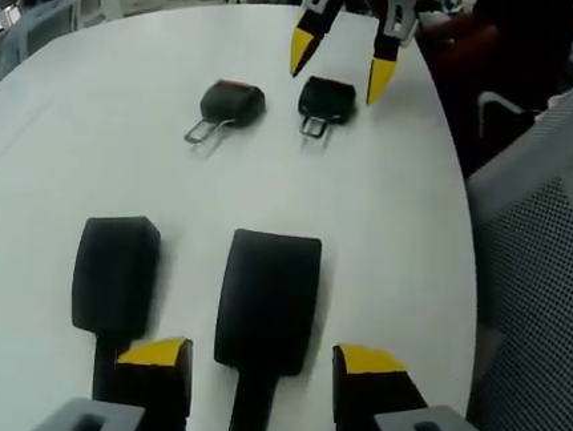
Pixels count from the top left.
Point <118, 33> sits 45.8 cm from the camera.
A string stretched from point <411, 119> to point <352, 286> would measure 20.1 cm.
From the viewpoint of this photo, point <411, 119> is 26.9 cm away.
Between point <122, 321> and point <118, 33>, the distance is 64.8 cm.
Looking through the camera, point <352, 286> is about 16.7 cm away.
